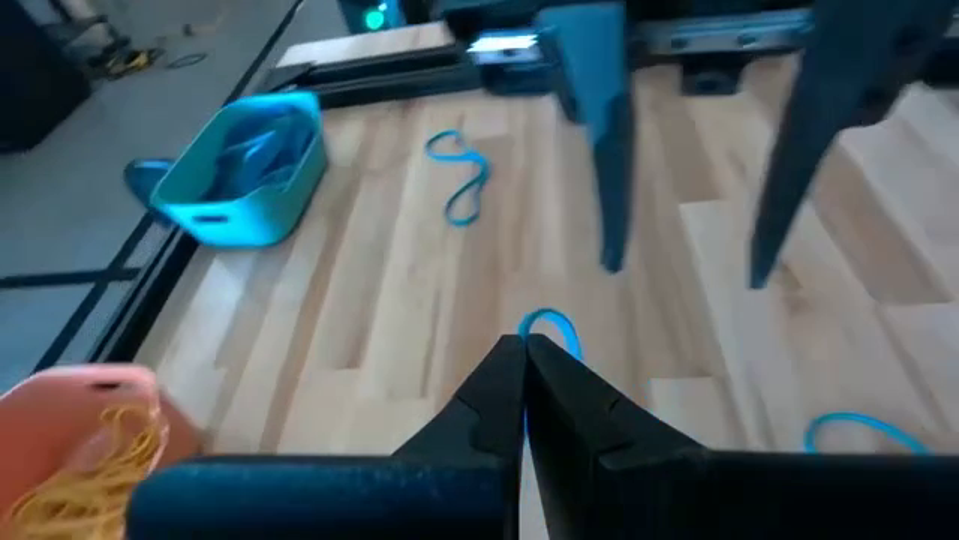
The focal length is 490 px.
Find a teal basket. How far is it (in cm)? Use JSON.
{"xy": [247, 222], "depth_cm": 38.1}
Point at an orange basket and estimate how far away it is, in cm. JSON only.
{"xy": [54, 405], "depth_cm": 28.9}
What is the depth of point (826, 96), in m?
0.123
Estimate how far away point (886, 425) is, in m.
0.239
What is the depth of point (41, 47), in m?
2.655
